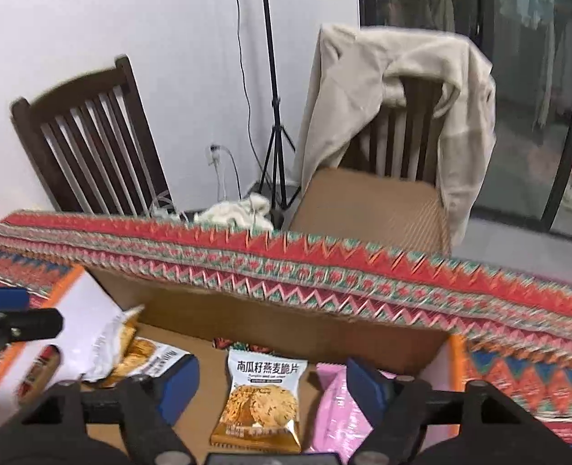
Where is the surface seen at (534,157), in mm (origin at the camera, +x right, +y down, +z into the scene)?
(1421, -488, 1531)

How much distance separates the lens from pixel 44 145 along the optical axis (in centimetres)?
59.2

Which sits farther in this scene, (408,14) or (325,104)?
(408,14)

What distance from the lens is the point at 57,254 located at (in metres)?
0.417

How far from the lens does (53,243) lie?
0.442 metres

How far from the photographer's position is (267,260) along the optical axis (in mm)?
370

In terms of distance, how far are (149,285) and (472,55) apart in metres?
0.897

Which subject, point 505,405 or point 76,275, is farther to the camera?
point 76,275

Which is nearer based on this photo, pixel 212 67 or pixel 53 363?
pixel 53 363

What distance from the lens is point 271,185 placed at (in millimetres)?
1763

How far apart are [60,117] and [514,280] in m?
0.916

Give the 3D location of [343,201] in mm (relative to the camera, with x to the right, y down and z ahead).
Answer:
(149, -82, 868)

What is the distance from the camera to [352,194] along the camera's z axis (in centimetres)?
88.9

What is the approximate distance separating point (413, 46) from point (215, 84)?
0.794m

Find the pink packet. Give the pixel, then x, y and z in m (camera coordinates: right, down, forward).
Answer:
[334,413], at (0.034, 0.119, 0.201)

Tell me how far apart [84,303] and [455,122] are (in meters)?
0.909

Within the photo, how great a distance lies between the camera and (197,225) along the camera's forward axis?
435 mm

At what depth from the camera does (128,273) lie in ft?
0.886
